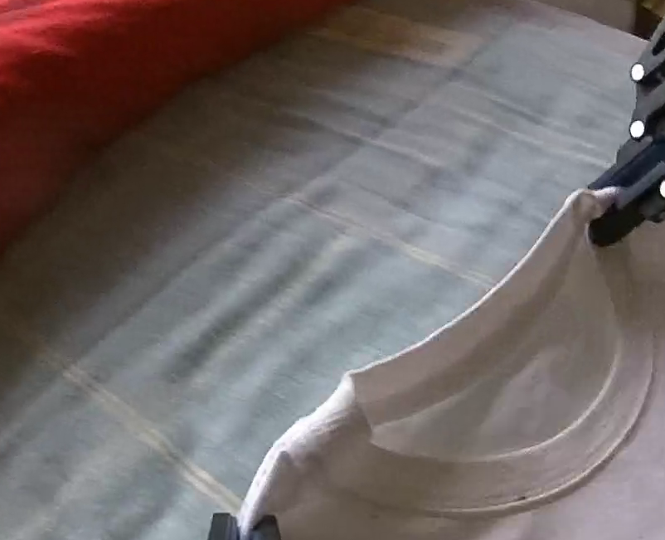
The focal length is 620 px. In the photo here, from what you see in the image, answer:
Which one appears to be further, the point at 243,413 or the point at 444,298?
the point at 444,298

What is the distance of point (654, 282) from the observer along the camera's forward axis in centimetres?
25.5

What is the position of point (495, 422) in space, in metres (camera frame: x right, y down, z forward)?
(0.058, 0.051, 0.208)

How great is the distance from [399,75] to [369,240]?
198 mm

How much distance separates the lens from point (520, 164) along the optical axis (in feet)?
1.231

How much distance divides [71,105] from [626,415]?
1.159ft

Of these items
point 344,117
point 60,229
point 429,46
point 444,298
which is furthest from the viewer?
point 429,46

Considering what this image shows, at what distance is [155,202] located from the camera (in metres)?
0.363

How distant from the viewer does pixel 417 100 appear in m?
0.436

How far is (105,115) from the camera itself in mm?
389

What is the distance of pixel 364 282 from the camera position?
304mm

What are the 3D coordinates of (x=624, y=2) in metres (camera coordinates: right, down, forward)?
(0.726, -0.680, 1.306)

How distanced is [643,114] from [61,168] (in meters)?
0.334

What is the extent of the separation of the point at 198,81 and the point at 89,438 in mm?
306

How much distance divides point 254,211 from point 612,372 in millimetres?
211

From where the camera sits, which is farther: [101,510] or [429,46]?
[429,46]

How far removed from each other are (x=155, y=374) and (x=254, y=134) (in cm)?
19.7

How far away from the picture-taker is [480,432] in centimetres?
20.5

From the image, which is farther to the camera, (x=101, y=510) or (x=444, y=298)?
(x=444, y=298)

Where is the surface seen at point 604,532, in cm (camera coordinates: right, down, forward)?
(9.8, 8.5, 18.7)

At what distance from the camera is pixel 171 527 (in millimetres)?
220

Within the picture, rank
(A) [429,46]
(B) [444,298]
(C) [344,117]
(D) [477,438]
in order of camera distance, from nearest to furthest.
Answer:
(D) [477,438]
(B) [444,298]
(C) [344,117]
(A) [429,46]

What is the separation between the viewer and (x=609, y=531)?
0.187 m
